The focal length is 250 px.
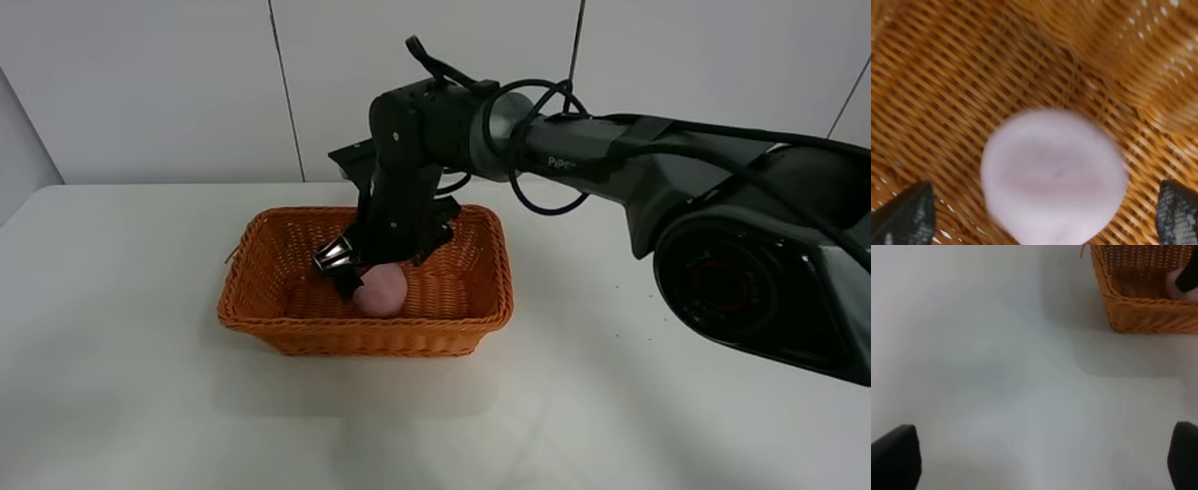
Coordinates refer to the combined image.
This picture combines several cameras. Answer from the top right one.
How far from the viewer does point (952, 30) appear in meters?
0.185

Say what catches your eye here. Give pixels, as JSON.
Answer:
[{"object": "peach", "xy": [1054, 178]}]

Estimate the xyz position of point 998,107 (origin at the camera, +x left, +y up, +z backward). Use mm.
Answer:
(26, 5, -185)

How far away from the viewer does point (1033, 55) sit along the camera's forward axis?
0.595 feet

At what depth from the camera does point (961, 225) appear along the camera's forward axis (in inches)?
7.54

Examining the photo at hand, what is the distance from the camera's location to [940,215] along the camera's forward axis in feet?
0.630

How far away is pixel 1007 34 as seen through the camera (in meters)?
0.182

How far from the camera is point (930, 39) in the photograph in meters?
0.187

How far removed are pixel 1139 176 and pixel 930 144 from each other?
15.3 centimetres

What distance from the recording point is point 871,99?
7.52 inches

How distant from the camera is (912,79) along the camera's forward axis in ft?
0.620

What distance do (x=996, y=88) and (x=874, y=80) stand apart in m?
0.090

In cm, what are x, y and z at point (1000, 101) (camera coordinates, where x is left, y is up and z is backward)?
(2.5, 0.9, -18.5)

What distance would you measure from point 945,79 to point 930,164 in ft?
0.210

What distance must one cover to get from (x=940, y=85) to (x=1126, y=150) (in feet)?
0.465
